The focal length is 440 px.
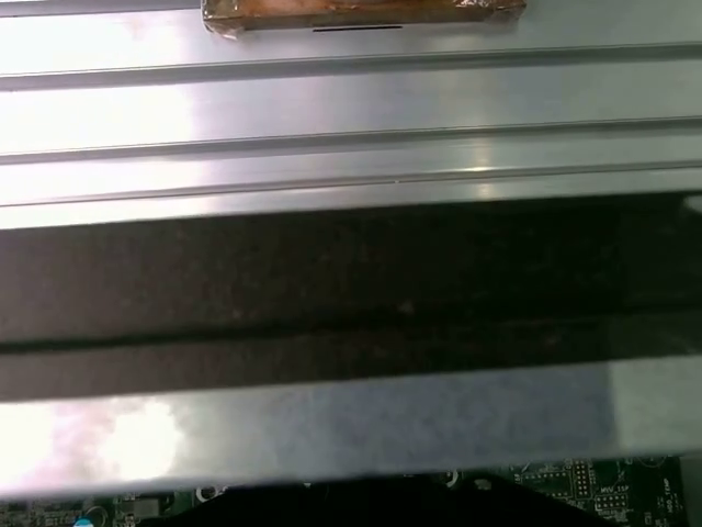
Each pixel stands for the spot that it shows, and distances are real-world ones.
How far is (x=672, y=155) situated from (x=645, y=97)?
0.107 feet

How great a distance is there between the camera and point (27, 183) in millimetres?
208

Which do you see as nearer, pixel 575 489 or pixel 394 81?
pixel 575 489

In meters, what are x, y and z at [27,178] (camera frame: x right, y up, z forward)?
(-0.155, 0.043, 0.208)

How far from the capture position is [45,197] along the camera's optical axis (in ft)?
0.68

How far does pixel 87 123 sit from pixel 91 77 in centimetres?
2.3

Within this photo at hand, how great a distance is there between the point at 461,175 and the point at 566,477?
0.14m

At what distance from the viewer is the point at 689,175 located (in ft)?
0.71

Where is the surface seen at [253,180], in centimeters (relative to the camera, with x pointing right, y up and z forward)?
(-4.6, 4.3, 21.2)

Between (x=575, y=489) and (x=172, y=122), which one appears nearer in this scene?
(x=575, y=489)

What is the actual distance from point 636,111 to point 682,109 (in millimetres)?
24

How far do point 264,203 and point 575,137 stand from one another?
15.9cm

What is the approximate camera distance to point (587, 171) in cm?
21.7

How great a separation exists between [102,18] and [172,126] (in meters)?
0.07

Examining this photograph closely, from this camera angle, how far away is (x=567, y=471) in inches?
6.86

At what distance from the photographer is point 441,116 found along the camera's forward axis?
0.21 metres

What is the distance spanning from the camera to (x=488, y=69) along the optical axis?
21.7 cm

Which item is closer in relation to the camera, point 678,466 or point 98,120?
point 678,466

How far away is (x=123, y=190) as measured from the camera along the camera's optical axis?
21.0 centimetres

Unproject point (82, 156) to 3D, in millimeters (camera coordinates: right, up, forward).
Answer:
(-129, 54, 209)

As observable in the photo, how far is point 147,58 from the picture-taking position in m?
0.21
